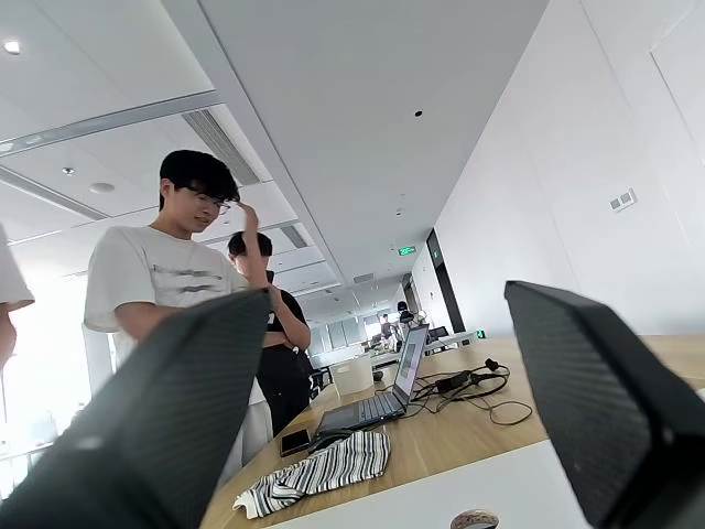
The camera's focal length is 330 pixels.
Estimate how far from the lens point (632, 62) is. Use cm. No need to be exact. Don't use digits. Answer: one hundred twelve centimetres
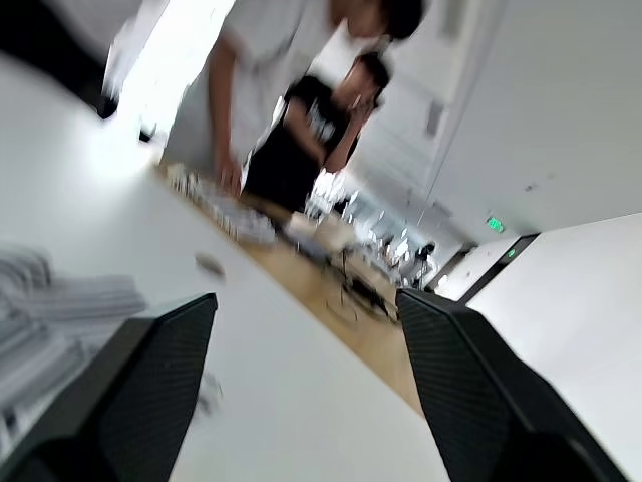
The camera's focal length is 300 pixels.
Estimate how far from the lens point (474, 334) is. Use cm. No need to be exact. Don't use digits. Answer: seven centimetres
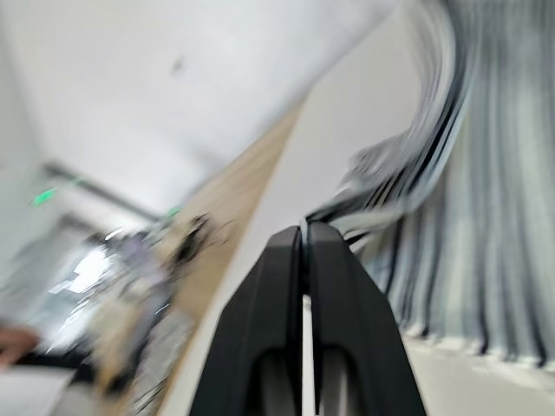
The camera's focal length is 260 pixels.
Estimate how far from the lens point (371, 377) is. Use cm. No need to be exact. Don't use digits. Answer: five centimetres
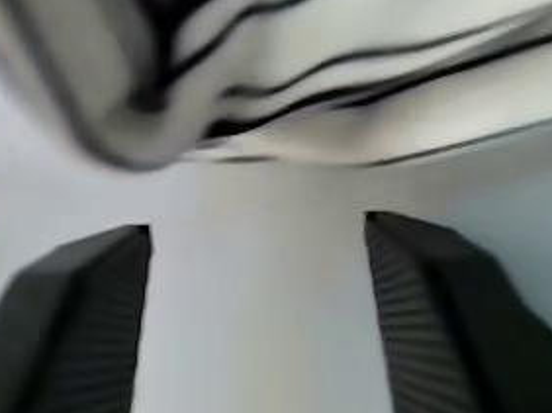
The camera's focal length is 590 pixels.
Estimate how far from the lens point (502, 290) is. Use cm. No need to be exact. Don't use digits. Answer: seven centimetres
